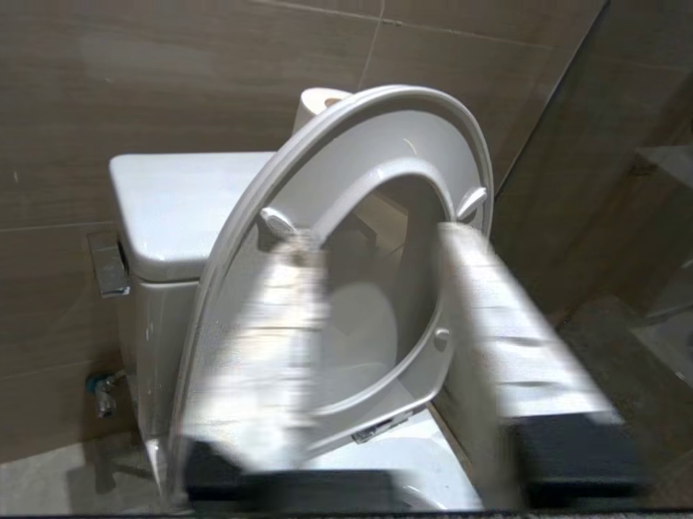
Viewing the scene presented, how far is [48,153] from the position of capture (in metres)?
0.554

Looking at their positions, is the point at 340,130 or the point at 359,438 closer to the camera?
the point at 340,130

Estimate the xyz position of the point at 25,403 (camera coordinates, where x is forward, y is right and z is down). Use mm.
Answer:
(825, -584, 263)

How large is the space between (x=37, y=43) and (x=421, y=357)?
594 mm

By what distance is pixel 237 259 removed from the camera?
0.387 metres

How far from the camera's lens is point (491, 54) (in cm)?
77.2

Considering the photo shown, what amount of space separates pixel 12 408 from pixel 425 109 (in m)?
0.887

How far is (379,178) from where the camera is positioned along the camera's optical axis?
395 millimetres

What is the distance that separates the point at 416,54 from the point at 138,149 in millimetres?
420

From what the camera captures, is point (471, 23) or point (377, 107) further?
point (471, 23)

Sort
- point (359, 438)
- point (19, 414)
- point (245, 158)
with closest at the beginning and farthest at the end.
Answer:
point (245, 158)
point (359, 438)
point (19, 414)

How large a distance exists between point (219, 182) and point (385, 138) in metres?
0.207

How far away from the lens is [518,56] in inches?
31.63

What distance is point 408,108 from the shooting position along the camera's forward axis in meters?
0.377

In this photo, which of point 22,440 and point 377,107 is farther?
point 22,440

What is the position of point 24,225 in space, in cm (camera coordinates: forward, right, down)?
(60.1, -42.4, -4.4)

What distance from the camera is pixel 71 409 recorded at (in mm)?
897

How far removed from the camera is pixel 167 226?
16.71 inches

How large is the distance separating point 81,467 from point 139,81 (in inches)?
31.86

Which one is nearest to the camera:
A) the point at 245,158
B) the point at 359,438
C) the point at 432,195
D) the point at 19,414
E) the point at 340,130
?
the point at 340,130

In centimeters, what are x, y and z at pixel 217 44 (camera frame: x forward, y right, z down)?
(56.2, -15.5, -26.0)

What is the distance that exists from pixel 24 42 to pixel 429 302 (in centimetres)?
53.2

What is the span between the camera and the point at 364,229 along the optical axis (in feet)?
1.559
